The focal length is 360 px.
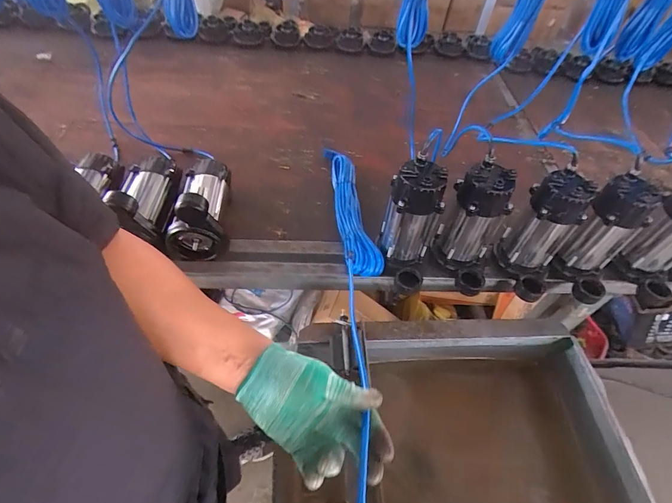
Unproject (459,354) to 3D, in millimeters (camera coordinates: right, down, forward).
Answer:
(258, 215, 752)

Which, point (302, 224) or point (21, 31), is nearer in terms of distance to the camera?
point (302, 224)

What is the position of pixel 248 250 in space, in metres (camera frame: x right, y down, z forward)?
(-0.190, -0.001, 0.800)

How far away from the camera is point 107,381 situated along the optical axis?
26.0 centimetres

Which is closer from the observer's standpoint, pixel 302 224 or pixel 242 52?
pixel 302 224

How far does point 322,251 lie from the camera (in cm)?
80.6

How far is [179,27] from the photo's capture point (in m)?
0.684

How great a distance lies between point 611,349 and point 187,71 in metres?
2.029

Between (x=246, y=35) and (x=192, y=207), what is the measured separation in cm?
90.0

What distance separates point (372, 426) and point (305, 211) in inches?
23.47

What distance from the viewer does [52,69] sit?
112.7 centimetres

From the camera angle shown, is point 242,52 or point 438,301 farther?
point 438,301

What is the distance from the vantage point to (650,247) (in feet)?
2.463

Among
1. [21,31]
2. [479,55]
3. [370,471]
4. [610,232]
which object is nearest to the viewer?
[370,471]

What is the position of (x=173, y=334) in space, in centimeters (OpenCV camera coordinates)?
(-17.2, 8.8, 38.8)

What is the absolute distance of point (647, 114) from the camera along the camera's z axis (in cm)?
121.3

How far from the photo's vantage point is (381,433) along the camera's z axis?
36.4 cm

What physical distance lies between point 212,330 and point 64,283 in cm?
17.3

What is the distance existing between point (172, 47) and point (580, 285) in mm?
1530

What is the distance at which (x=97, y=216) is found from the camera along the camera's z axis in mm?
345

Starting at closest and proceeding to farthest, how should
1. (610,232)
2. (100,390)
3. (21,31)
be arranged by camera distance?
1. (100,390)
2. (610,232)
3. (21,31)

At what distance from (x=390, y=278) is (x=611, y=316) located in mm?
1244

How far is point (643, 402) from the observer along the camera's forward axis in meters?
1.365
